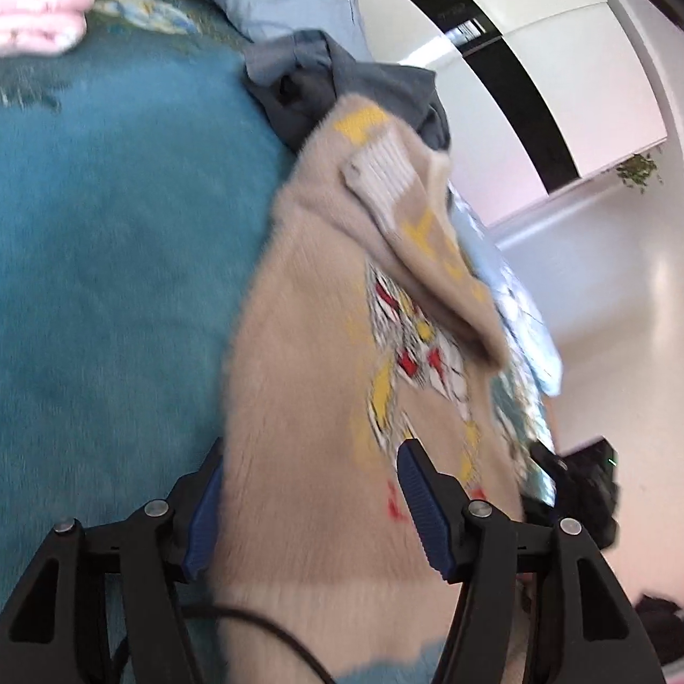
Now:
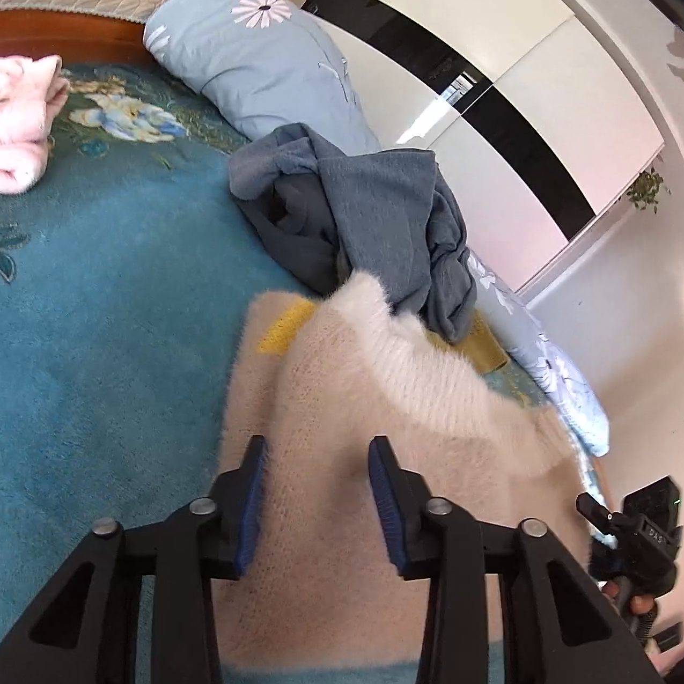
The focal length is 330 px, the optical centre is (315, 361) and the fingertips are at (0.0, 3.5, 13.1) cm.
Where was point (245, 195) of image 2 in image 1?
[261, 80]
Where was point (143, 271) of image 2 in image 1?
[173, 120]
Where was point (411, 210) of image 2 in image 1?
[407, 114]
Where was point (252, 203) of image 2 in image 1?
[265, 88]
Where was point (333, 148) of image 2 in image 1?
[346, 53]
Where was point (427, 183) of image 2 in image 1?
[424, 96]
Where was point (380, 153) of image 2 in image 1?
[387, 65]
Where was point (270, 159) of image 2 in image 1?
[289, 53]
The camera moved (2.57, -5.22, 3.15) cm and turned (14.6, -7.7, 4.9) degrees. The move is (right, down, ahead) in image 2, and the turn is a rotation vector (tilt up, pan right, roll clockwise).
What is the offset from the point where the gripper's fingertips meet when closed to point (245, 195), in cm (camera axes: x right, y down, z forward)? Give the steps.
In image 1: (261, 80)
Lens distortion: too large to triangulate
Depth ≈ 27.5 cm
Right of the camera ≈ -6.5 cm
Down from the camera ≈ -15.5 cm
From the fingertips = (right, down, depth) − fingertips = (-6.5, -15.5, 27.5) − (0.0, 3.5, 13.1) = (-6.5, -19.0, 14.4) cm
Between the fingers? no
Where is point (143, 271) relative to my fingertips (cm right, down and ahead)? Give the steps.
In image 1: (173, 120)
Lens distortion: too large to triangulate
Depth ≈ 18.5 cm
Right of the camera ≈ -11.0 cm
Down from the camera ≈ -5.7 cm
From the fingertips = (right, down, depth) − fingertips = (-11.0, -5.7, 18.5) − (0.0, 3.5, 13.1) = (-11.0, -9.2, 5.4) cm
Between the fingers? no
